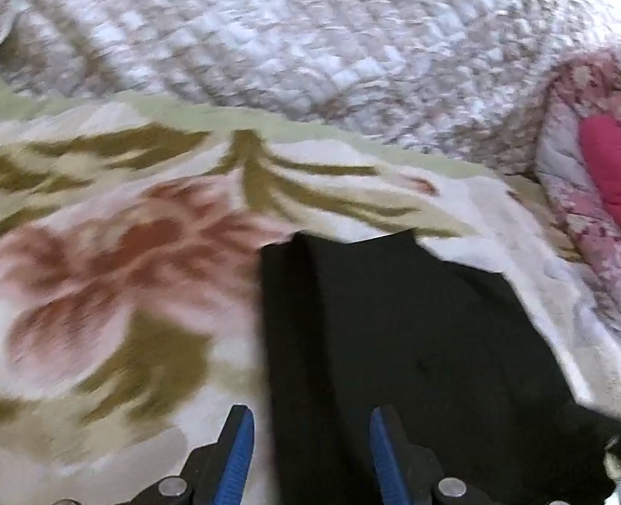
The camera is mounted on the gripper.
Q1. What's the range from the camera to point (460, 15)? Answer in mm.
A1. 423 millimeters, roughly.

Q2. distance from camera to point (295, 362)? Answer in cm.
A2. Its depth is about 18.4 centimeters.

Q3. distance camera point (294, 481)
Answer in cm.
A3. The camera is 13.9 centimeters from point (294, 481).

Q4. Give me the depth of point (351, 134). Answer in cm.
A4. Maybe 48.0 centimeters.

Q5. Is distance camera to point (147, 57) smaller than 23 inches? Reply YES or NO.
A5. YES

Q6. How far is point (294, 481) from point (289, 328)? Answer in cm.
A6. approx 8.3 centimeters

